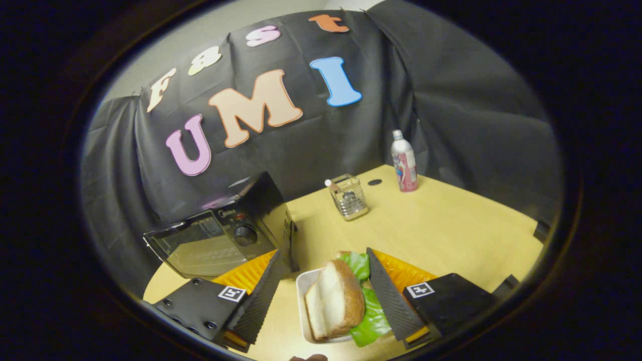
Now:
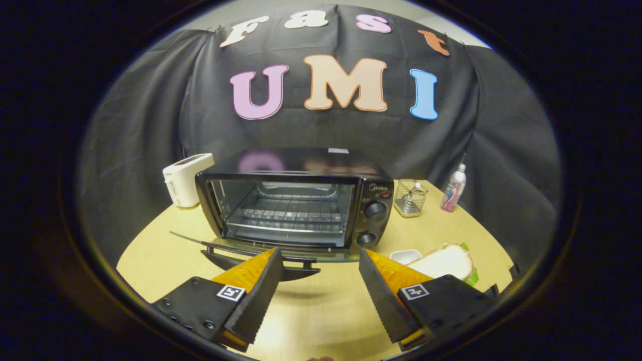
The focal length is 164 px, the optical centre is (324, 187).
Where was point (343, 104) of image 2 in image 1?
[258, 129]
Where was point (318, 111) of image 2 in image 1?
[241, 146]
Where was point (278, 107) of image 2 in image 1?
[210, 156]
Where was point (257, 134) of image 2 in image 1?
[205, 186]
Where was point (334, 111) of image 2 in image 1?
[255, 139]
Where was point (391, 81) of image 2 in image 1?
[295, 83]
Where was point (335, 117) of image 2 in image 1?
[259, 143]
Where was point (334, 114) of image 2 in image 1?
[256, 141]
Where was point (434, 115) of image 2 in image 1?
[357, 95]
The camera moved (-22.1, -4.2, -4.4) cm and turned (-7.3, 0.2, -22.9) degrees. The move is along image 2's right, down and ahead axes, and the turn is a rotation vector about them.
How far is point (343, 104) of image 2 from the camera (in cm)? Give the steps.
In image 1: (258, 129)
Lens distortion: too large to triangulate
Depth ≈ 63.5 cm
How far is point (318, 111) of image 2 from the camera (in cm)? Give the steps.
In image 1: (241, 146)
Lens distortion: too large to triangulate
Depth ≈ 65.4 cm
